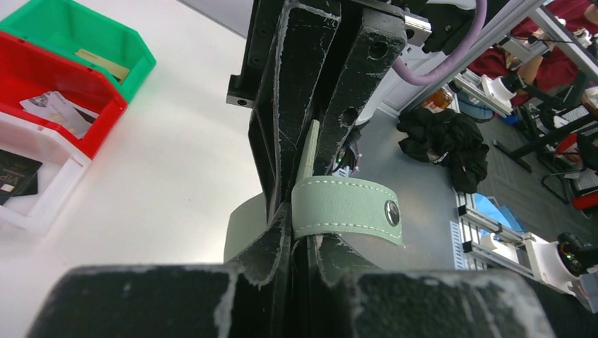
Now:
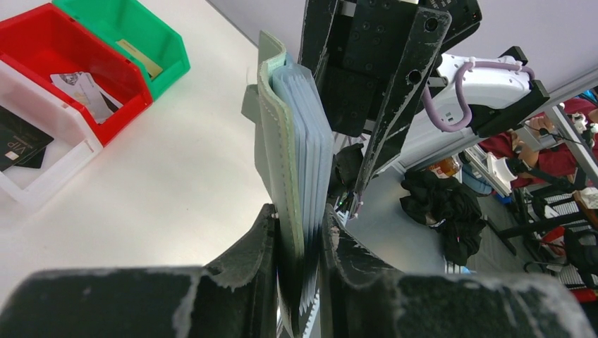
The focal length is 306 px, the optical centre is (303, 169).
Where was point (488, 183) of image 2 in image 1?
[487, 107]
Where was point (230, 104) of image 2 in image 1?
[207, 88]
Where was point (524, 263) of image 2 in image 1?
[541, 177]
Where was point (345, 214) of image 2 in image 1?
[346, 169]
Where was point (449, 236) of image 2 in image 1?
[455, 168]
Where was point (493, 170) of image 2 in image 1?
[490, 92]
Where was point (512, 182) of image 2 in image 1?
[512, 100]
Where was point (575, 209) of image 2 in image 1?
[585, 112]
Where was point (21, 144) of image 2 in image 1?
[13, 175]
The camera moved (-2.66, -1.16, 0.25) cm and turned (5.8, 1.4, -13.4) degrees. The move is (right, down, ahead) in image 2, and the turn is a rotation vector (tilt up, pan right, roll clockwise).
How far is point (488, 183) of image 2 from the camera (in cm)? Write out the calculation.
Same point in image 1: (487, 107)
Lens distortion: small
Without the rotation = (487, 107) rotated by (-5.8, -1.4, 13.4) degrees = (481, 181)
Disparity in x = 481 - 488 = -7 px, too small to triangulate
Estimated depth ≈ 146.5 cm
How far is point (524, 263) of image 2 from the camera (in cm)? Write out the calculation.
Same point in image 1: (541, 177)
Lens distortion: small
Without the rotation = (541, 177) rotated by (-5.8, -1.4, 13.4) degrees = (521, 262)
Disparity in x = 521 - 524 = -3 px, too small to triangulate
Estimated depth ≈ 328.8 cm
